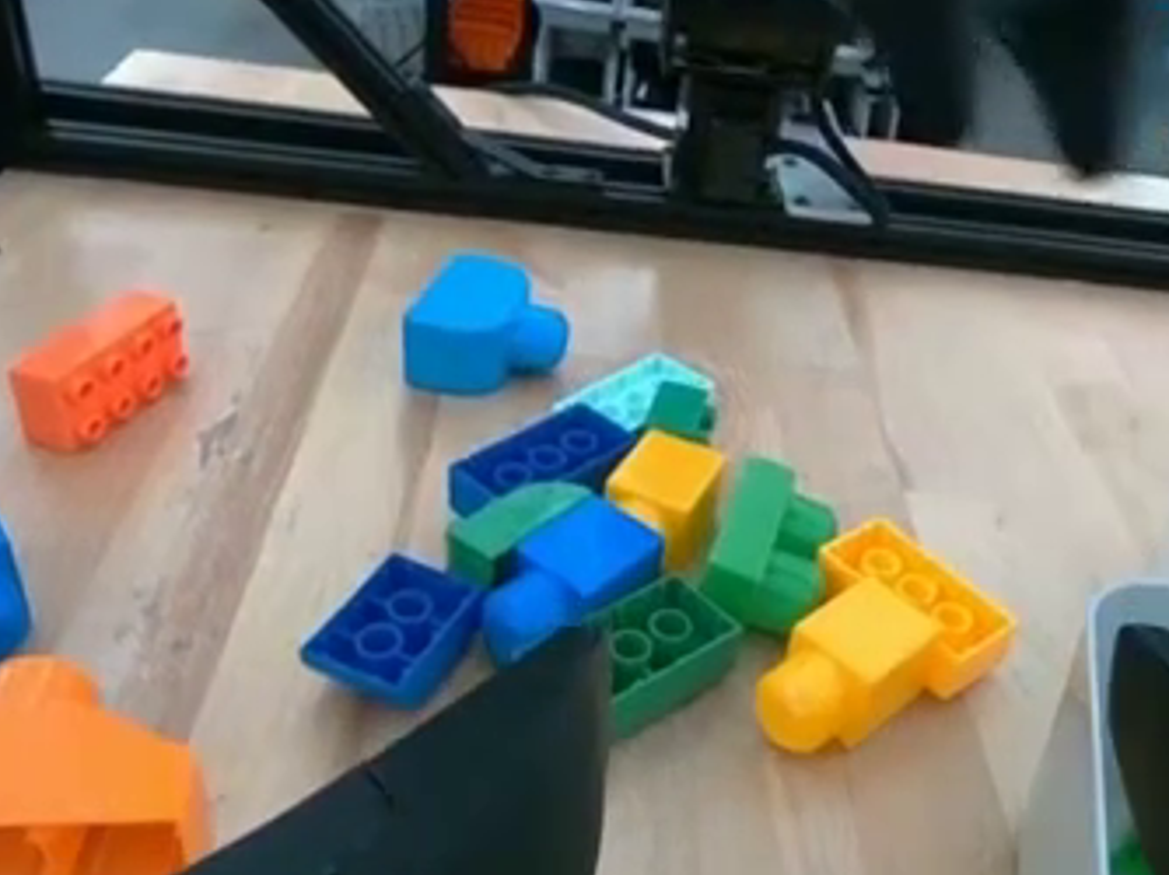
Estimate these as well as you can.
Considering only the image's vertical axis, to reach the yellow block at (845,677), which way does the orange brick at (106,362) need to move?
down
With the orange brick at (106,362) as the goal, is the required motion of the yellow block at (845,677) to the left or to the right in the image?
left
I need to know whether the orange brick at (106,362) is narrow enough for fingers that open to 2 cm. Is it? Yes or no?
No.
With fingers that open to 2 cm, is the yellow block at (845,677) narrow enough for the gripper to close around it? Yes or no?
No.
